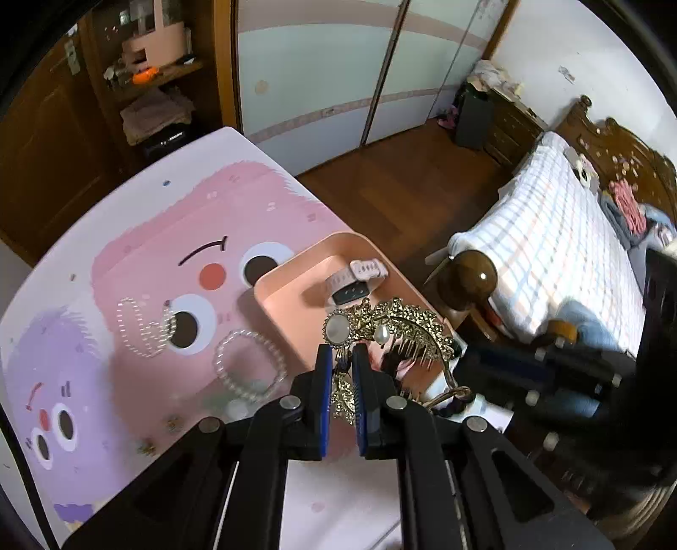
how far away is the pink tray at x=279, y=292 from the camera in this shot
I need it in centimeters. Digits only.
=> 27.7
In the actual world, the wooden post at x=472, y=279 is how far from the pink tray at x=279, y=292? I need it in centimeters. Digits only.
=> 37.2
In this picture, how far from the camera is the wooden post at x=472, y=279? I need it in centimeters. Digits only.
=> 45.7
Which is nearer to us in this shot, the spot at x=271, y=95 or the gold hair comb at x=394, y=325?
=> gold hair comb at x=394, y=325
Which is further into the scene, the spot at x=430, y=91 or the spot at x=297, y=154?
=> spot at x=430, y=91
